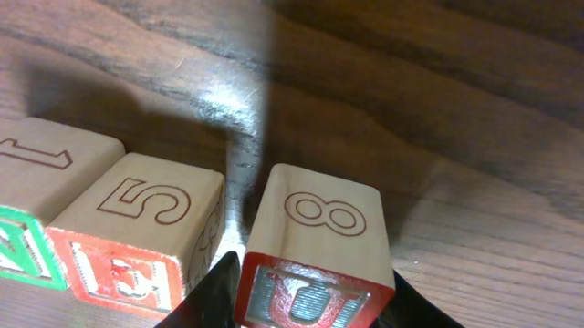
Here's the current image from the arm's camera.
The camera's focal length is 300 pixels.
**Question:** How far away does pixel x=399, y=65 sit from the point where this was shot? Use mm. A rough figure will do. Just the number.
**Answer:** 62

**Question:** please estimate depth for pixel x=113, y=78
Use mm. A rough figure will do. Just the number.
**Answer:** 74

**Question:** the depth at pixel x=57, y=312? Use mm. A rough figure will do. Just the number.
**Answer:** 155

